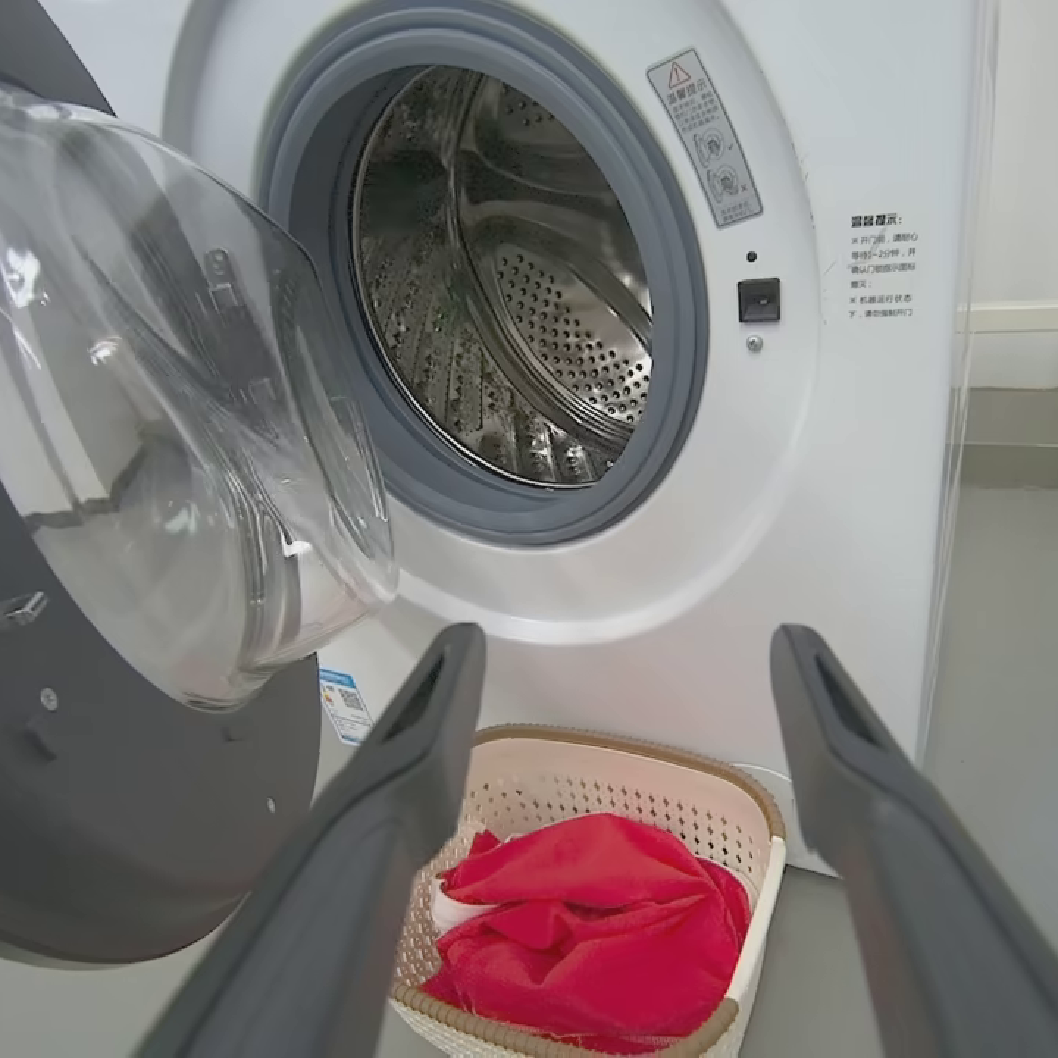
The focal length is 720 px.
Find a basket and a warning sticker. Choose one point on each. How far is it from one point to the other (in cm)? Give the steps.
Basket: at (550, 773), depth ≈ 64.7 cm
Warning sticker: at (681, 78), depth ≈ 35.6 cm
Difference across the image ≈ 43.3 cm
Depth difference = 64.7 − 35.6 = 29.1 cm
Total distance = √(difference across the image² + depth difference²) = √(43.3² + 29.1²) = 52.2 cm
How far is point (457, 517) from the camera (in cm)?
59.1
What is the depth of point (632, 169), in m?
0.386
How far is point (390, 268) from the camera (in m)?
0.776
